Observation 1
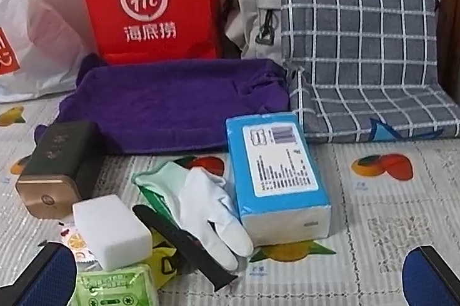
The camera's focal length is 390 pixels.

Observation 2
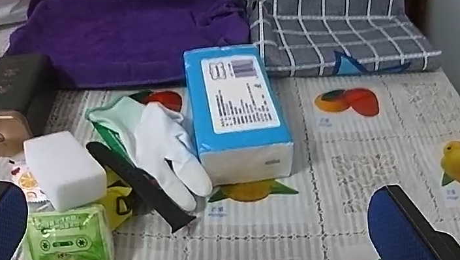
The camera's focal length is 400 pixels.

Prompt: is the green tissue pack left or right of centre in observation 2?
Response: left

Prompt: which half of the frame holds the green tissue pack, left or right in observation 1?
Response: left

